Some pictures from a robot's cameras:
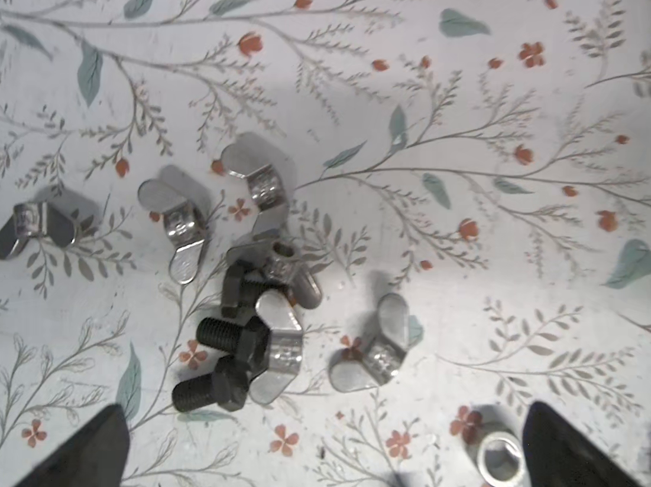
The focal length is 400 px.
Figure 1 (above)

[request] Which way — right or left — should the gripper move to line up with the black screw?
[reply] Left
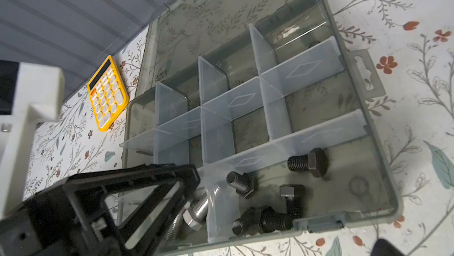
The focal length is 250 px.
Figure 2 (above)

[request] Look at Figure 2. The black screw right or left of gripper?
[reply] Right
